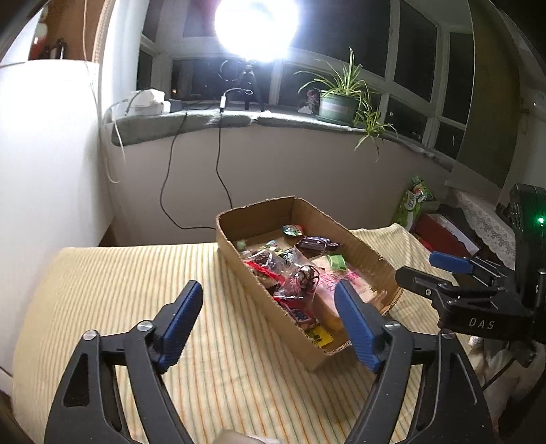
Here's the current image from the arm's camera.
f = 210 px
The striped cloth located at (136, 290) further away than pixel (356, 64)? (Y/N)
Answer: N
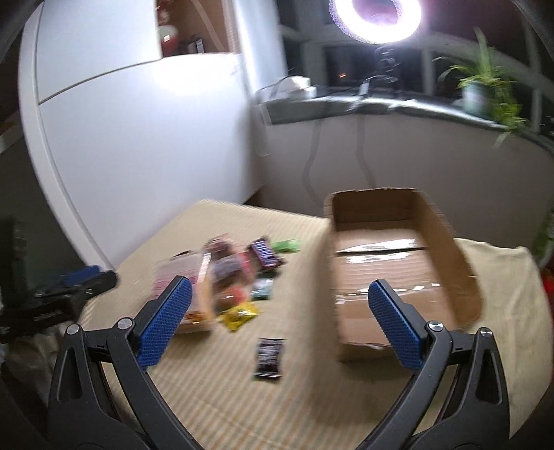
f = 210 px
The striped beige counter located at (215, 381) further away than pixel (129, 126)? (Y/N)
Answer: N
